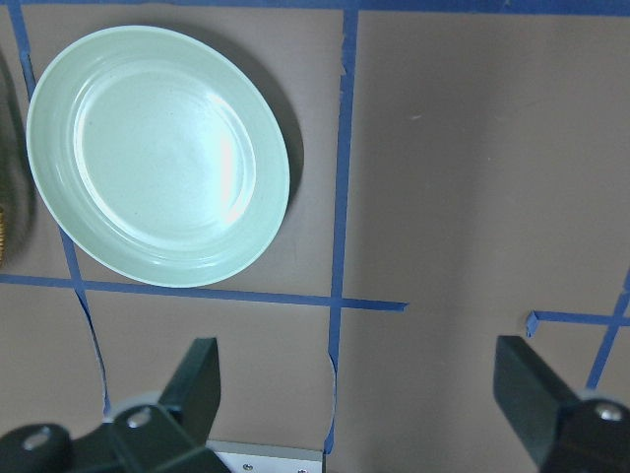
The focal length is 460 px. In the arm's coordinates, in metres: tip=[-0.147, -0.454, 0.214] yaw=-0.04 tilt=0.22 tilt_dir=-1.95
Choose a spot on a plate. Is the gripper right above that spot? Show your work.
Plate: pixel (158, 160)
Going straight down, the gripper lands at: (363, 174)
Error right in the image ~ -0.158 m
Error up in the image ~ 0.013 m
Image right, in the arm's axes = (cos(yaw), sin(yaw)) = (cos(-0.04), sin(-0.04)) = (0.999, -0.040)
Image up, in the arm's axes = (-sin(yaw), cos(yaw)) = (0.040, 0.999)
Move = error right * image right + error up * image up = -0.158 * (0.999, -0.040) + 0.013 * (0.040, 0.999) = (-0.157, 0.019) m
Goal = tip + move = (-0.147, -0.454) + (-0.157, 0.019) = (-0.304, -0.435) m
Distance to move = sqrt((-0.157)**2 + 0.019**2) = 0.158 m
Lined up (within 0.02 m)? 0.158 >= 0.02, so no
